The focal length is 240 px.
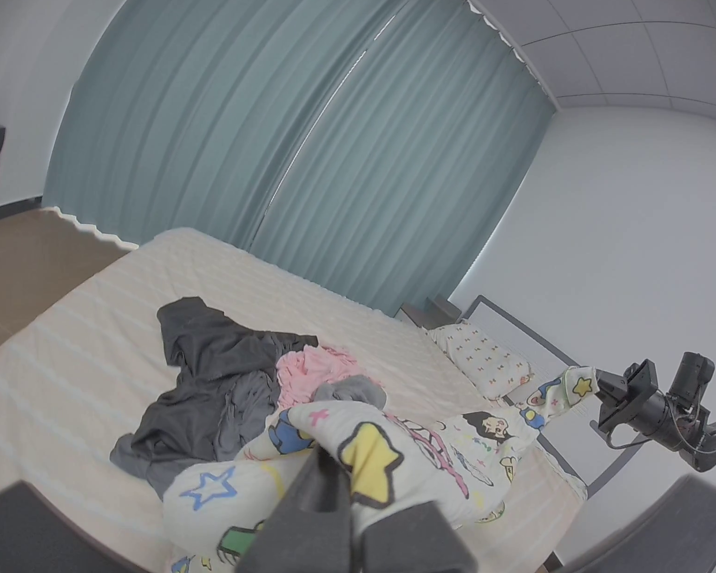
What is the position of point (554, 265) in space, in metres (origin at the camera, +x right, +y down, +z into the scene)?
(1.325, -0.146, 1.349)

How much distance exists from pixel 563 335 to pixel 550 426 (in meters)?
0.528

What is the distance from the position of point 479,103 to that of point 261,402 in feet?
7.205

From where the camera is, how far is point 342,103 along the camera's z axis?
123.7 cm

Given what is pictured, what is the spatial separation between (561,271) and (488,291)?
1.886 feet

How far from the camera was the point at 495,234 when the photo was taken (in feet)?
6.181

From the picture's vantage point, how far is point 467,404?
3.138 ft

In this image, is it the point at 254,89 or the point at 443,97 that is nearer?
the point at 254,89

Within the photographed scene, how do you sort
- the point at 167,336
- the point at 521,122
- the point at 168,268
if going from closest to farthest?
the point at 167,336
the point at 168,268
the point at 521,122

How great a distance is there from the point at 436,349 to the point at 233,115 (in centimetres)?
185.3

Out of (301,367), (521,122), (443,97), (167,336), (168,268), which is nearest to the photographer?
(167,336)

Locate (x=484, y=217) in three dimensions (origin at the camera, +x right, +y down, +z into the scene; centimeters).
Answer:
(106.0, -58.3, 184.6)

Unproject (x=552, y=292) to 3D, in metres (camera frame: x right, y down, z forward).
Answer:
(1.261, 0.031, 1.303)

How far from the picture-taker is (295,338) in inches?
26.42

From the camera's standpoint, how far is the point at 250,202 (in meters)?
1.321

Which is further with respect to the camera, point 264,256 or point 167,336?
point 264,256

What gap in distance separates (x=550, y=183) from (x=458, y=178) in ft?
2.665

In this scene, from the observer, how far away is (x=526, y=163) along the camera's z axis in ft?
5.721

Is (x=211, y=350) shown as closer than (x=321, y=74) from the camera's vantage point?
Yes

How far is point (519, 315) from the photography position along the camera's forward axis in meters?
1.453

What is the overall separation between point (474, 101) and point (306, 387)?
6.857 feet

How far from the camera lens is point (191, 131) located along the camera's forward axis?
106.5 centimetres

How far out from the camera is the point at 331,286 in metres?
1.692
